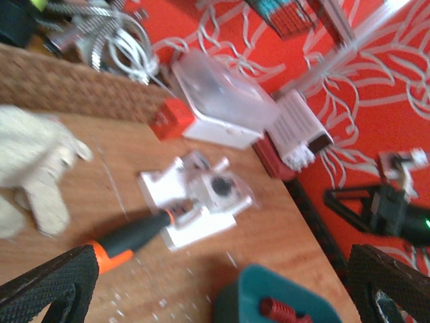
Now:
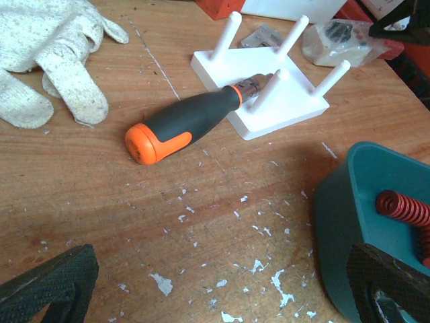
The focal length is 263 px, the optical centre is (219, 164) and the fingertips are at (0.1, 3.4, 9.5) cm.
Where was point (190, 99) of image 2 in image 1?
[134, 220]
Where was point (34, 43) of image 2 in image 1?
[19, 163]
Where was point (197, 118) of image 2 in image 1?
[138, 238]
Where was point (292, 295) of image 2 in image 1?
out of view
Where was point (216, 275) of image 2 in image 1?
out of view
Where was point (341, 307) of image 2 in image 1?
out of view
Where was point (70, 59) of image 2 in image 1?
[49, 184]
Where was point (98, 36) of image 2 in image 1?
[72, 160]
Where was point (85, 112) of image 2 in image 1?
[50, 225]
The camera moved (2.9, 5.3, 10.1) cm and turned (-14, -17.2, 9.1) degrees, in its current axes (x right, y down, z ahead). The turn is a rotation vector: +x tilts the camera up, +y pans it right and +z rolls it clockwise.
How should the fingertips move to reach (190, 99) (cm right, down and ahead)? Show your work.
In image 1: (134, 220)
Lens distortion: small
Corrected for the turn = (134, 220) rotated by (14, 17.2, -9.1) degrees = (221, 159)
Disparity in y = 159 - 99 = 60 px
Pixels from centre = 159 - 164 = -5 px
Depth = (focal length · move down - pixels from centre · move ahead) / disparity = (263 · 5.3 - (-5) · 10.1) / 60 = (1393.9 - (-50.5)) / 60 = 1444.4 / 60 = 24.1 cm
Right of the camera = (x - centre x) · depth / focal length = (190 - 219) · 24.1 / 263 = -2.7 cm
Down from the camera = (y - centre y) · depth / focal length = (99 - 164) · 24.1 / 263 = -6.0 cm
From the fingertips = (right, down, depth) - fingertips = (-2.7, -6.0, 24.1) - (0.1, 3.4, 9.5) = (-2.8, -9.4, 14.6) cm
If I closed now, would that point be between the fingertips? no
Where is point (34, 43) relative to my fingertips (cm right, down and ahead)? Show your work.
In image 1: (19, 163)
Lens distortion: small
Corrected for the turn = (19, 163) rotated by (14, 17.2, -9.1) degrees = (118, 124)
Disparity in x = 118 - 34 = 84 px
Pixels from centre = 118 - 219 = -101 px
Depth = (focal length · move right - pixels from centre · move ahead) / disparity = (263 · 2.9 - (-101) · 10.1) / 84 = (762.7 - (-1020.1)) / 84 = 1782.8 / 84 = 21.2 cm
Right of the camera ≈ -15.2 cm
Down from the camera ≈ -9.9 cm
From the fingertips = (right, down, depth) - fingertips = (-15.2, -9.9, 21.2) - (0.1, 3.4, 9.5) = (-15.3, -13.3, 11.7) cm
If I closed now, would that point be between the fingertips? no
